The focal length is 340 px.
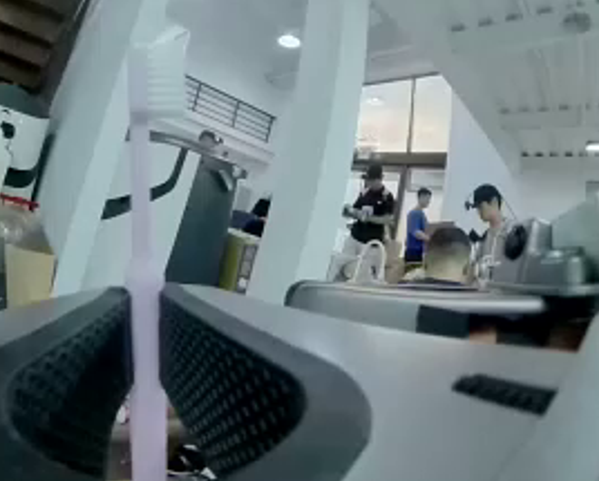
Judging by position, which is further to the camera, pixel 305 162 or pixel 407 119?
pixel 407 119

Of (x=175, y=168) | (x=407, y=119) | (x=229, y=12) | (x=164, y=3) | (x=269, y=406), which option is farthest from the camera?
(x=407, y=119)

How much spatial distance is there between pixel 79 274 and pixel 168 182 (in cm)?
61.0

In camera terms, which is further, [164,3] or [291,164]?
[291,164]

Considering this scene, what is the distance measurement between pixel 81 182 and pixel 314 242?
97.0 cm

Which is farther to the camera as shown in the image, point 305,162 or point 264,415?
point 305,162

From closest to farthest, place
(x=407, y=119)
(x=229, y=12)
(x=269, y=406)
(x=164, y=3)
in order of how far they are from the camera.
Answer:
(x=269, y=406) < (x=164, y=3) < (x=229, y=12) < (x=407, y=119)

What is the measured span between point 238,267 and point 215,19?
338.8 centimetres

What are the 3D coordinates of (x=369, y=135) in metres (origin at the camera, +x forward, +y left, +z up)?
(6.634, -1.416, 1.918)

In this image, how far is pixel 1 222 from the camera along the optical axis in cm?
97.2

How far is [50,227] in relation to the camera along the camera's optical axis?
3.796 ft

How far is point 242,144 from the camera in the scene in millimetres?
5389

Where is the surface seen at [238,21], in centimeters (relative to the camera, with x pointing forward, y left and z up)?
(365.5, 58.4, 270.7)

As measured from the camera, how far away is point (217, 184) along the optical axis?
1626 mm

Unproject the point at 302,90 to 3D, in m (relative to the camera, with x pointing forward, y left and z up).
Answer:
(1.579, -0.052, 0.704)

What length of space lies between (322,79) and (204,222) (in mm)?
883

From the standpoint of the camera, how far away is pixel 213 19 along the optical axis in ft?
11.642

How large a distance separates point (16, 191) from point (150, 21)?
1.126m

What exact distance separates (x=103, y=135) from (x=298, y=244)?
2.959 ft

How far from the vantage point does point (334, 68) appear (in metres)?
1.479

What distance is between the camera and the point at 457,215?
630.1cm

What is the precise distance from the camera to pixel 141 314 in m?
0.103

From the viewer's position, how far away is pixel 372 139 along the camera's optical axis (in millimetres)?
6677
